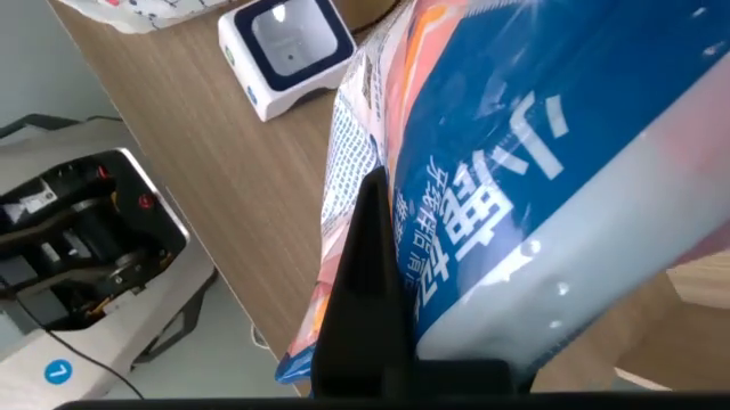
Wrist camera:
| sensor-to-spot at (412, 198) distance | 7.4 centimeters |
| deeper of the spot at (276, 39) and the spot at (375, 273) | the spot at (276, 39) |
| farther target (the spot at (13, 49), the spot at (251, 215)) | the spot at (13, 49) |
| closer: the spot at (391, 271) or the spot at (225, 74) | the spot at (391, 271) |
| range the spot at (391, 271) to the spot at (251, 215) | 33.2 centimeters |
